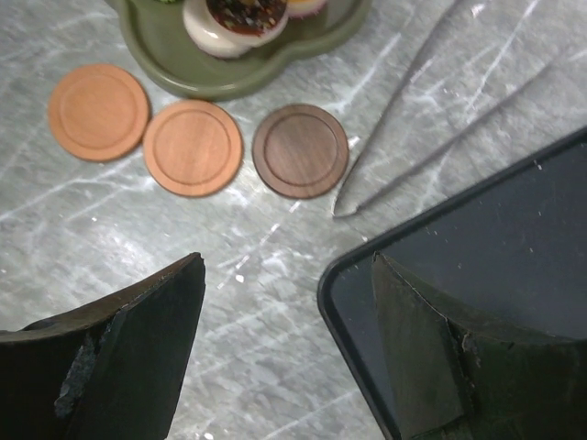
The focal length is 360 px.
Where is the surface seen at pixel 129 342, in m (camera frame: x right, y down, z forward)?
(-0.041, 0.030, 0.087)

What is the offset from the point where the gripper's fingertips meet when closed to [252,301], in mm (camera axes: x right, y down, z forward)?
(-38, 57, 181)

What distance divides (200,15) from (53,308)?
0.945ft

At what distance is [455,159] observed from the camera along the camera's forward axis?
1.154 ft

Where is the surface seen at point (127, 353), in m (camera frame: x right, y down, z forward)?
(-0.041, 0.032, 0.085)

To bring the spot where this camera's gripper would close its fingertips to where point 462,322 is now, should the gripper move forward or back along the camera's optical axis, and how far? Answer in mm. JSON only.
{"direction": "back", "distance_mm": 70}

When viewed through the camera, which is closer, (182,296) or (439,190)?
(182,296)

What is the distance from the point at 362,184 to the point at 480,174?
0.388 feet

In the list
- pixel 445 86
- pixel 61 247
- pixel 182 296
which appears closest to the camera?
pixel 182 296

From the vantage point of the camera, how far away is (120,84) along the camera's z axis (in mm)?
330

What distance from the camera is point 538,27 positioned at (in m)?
0.37

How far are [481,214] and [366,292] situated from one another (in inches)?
5.39

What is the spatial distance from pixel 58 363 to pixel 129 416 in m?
0.03

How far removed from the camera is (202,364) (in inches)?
12.74

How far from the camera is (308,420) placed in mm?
327

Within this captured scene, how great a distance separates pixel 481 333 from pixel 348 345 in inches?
10.77

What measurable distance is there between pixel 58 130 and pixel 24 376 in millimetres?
338

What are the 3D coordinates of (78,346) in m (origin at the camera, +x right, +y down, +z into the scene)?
(-0.042, 0.024, 0.067)

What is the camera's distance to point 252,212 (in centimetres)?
33.5

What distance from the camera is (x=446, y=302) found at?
0.09 metres

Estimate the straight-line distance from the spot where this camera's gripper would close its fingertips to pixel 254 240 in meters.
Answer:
0.19

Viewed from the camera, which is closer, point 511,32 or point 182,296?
point 182,296

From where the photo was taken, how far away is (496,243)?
349 mm

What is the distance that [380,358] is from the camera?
1.096 ft

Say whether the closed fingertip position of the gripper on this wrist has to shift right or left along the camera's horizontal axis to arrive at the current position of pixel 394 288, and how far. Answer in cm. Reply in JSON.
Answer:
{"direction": "right", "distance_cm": 3.5}

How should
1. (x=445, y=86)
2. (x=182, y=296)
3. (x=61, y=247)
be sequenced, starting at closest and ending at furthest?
(x=182, y=296) < (x=61, y=247) < (x=445, y=86)

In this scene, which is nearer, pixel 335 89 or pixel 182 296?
pixel 182 296
